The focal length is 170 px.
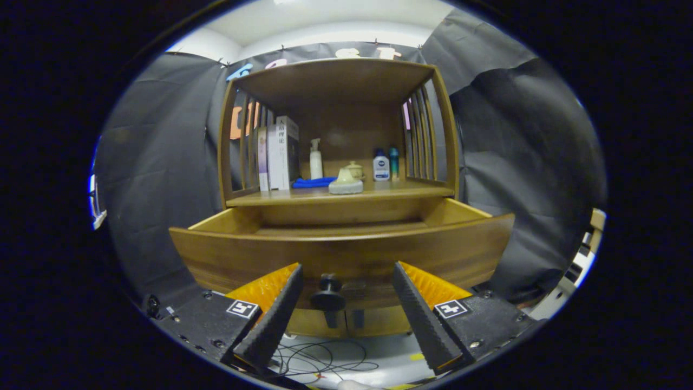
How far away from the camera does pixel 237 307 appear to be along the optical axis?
0.06 m

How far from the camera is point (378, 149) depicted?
2.073 ft

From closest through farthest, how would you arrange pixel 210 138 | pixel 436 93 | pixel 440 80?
1. pixel 440 80
2. pixel 436 93
3. pixel 210 138

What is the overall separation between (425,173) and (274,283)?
49.1cm

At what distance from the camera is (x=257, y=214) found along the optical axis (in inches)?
16.88

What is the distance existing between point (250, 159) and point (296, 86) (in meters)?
0.29

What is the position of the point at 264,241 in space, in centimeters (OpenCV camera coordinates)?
(-8.4, 4.8, 14.9)

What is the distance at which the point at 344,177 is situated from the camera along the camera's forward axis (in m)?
0.36

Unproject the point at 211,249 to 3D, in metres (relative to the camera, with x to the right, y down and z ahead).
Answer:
(-0.172, 0.073, 0.151)

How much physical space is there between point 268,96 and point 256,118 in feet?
0.33

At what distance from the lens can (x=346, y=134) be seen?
0.64 metres

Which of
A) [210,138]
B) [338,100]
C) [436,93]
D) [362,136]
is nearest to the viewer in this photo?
[436,93]

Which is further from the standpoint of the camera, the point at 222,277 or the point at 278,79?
the point at 278,79

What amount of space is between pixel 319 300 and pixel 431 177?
18.61 inches

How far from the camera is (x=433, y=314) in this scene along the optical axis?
0.202 feet

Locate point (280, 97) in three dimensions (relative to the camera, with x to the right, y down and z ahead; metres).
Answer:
(-0.241, -0.393, 0.459)

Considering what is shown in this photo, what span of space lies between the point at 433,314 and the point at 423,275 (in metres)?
0.05

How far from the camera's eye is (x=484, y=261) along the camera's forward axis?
161 mm

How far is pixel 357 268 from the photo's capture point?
156 mm

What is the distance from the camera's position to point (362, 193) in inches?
14.18

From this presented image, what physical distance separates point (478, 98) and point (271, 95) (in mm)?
1048

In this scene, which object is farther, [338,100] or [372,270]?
[338,100]

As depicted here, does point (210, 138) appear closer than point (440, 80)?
No
